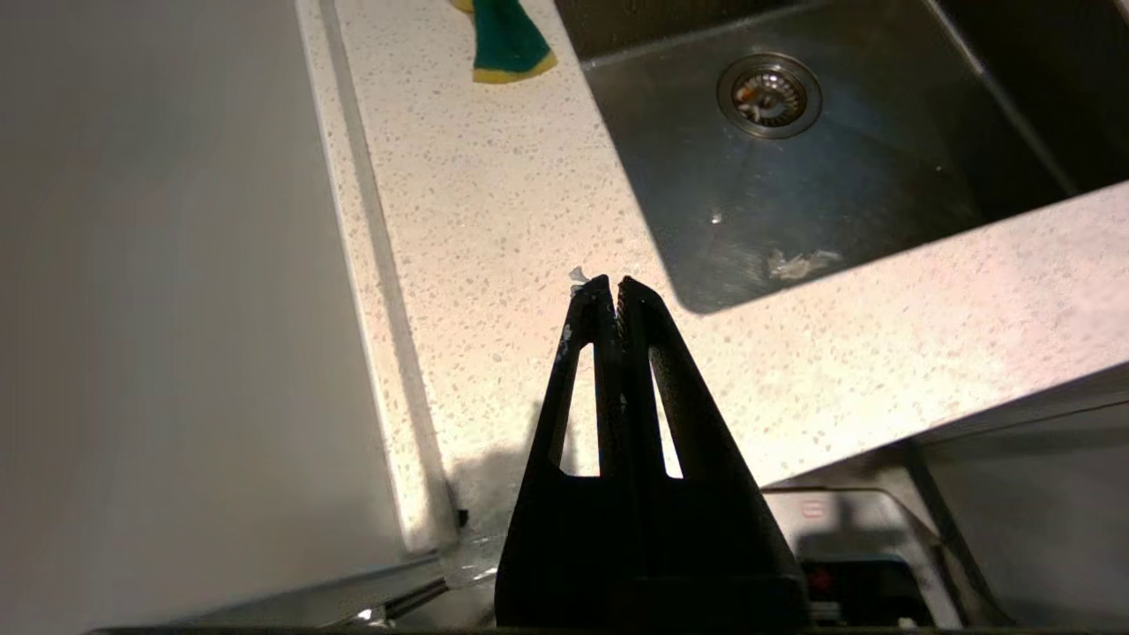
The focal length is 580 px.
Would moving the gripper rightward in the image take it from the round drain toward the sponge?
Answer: no
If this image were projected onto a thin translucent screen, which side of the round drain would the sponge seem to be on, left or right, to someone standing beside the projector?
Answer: left
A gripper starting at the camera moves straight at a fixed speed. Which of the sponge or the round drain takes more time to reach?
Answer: the round drain
